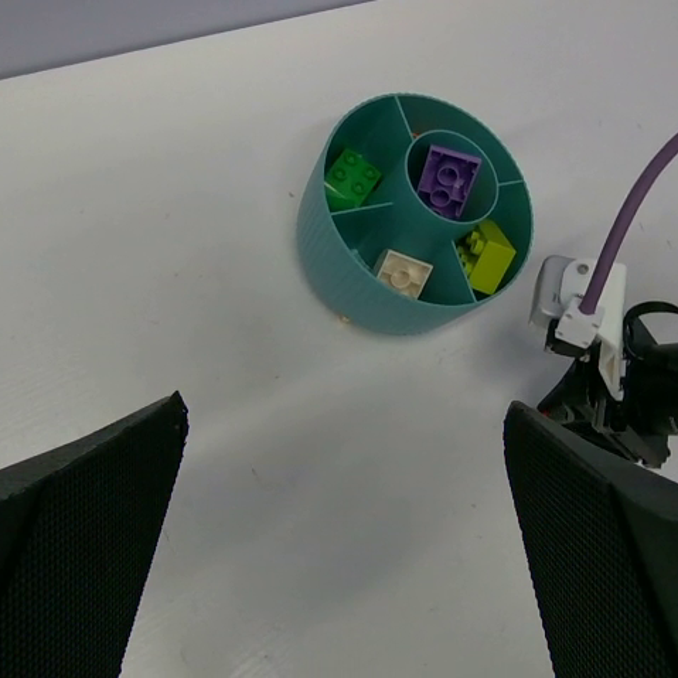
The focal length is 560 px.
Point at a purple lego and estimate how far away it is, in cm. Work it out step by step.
Location: (447, 176)
Edges: (423, 175), (470, 190)
Apparent span = sqrt((470 - 423)**2 + (190 - 175)**2) = 49 px
True span ~ 3.1 cm
Distance = focal length * true span / apparent span = 560 * 3.1 / 49 = 35.4 cm
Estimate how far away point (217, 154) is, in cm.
40.5
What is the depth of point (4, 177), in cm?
35.1
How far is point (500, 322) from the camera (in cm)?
45.6
